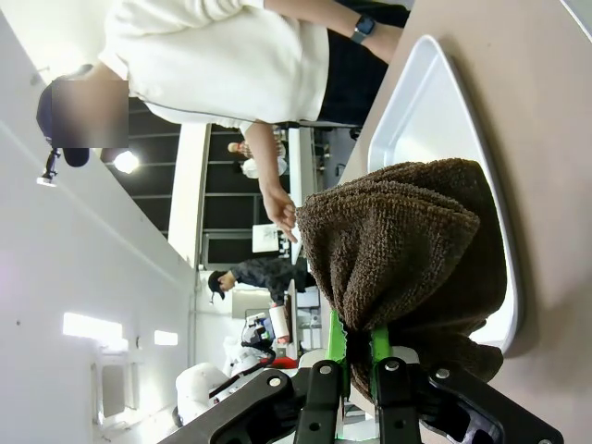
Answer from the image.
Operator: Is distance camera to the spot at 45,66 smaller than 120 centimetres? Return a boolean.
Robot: false
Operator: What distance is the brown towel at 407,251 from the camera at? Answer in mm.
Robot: Around 109 millimetres.
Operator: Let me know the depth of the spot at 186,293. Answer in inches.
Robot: It's 219 inches away.
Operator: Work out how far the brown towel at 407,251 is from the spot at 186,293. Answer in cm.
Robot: roughly 584 centimetres
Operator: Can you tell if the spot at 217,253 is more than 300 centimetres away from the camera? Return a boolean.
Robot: true
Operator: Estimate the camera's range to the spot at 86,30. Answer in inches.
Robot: The camera is 101 inches from the spot at 86,30.
